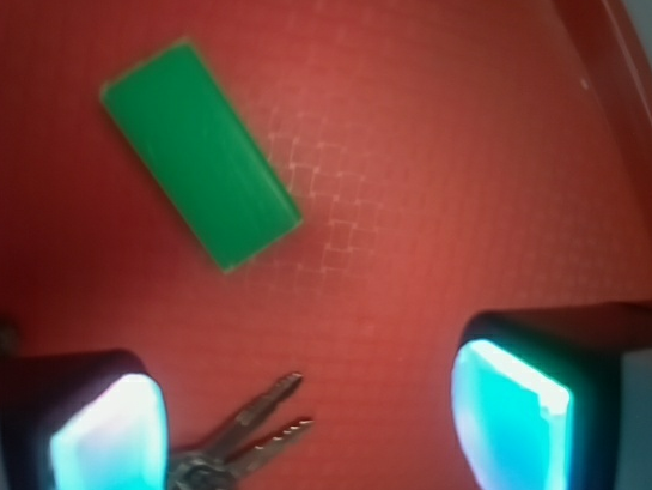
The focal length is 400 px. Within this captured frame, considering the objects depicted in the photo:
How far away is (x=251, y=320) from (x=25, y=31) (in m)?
0.113

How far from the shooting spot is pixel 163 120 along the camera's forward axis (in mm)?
108

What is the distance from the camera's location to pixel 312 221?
13.5 centimetres

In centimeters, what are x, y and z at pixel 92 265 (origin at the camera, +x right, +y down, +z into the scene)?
(-7.3, 0.6, 11.8)

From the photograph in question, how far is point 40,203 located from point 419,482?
0.176 metres

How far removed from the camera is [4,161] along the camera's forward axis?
0.107 m

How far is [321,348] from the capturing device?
0.143m

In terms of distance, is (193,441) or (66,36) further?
(193,441)

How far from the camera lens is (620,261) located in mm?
174

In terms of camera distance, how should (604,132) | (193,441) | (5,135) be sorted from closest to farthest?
(5,135) < (193,441) < (604,132)

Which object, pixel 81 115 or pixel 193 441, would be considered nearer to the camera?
pixel 81 115

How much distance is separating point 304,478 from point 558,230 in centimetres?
14.2

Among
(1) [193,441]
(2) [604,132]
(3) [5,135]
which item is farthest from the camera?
(2) [604,132]

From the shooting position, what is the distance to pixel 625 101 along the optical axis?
0.156 metres

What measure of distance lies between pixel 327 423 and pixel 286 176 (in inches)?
3.63

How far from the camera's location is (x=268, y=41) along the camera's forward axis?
0.122m

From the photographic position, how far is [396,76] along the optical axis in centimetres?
13.5

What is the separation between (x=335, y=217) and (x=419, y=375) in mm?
71

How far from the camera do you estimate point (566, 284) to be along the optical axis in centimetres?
16.8

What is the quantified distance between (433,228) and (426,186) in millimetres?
16

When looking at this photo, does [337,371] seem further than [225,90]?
Yes

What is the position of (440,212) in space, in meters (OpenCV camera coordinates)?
(0.042, -0.012, 0.147)

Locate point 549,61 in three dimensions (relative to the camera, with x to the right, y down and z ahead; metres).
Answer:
(0.088, -0.071, 0.149)
